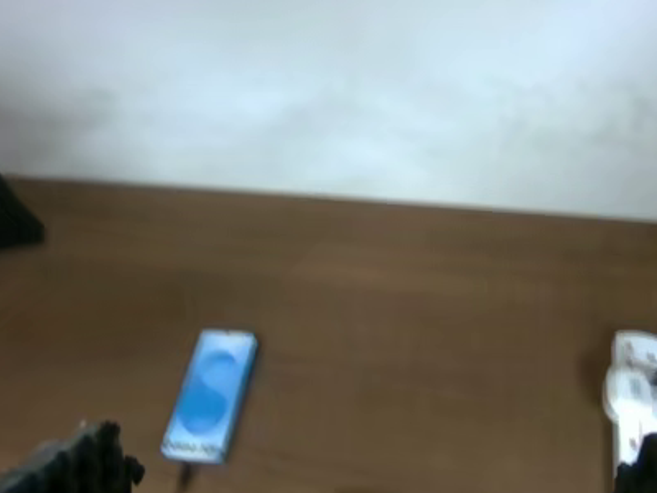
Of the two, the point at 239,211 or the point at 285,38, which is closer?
the point at 285,38

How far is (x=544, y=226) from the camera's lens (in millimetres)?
707

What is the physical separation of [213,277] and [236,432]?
229 millimetres

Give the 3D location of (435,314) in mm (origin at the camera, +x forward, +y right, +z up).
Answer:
(656, 135, -84)

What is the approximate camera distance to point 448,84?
60.5 centimetres

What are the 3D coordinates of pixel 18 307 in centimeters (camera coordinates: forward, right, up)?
(78.6, -42.8, -8.6)

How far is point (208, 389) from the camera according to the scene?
0.640m

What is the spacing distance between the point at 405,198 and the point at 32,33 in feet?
1.723

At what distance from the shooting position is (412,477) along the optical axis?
541mm

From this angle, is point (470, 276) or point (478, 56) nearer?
point (478, 56)

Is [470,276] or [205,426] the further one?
[470,276]

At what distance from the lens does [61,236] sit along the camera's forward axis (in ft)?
2.824

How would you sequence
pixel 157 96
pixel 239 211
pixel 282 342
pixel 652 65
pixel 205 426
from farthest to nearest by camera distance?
pixel 239 211
pixel 157 96
pixel 282 342
pixel 205 426
pixel 652 65

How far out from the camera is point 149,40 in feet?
2.203

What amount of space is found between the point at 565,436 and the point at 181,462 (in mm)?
416

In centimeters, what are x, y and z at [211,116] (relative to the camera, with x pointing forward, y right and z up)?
(74.5, -15.5, 17.5)

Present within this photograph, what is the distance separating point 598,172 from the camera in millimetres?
642

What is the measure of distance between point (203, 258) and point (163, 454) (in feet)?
0.913

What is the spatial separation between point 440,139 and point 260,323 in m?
0.327

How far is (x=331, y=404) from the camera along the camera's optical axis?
60.7 centimetres

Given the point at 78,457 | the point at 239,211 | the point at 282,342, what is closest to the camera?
the point at 78,457

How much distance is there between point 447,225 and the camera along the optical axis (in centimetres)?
74.0

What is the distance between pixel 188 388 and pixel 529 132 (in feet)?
1.667
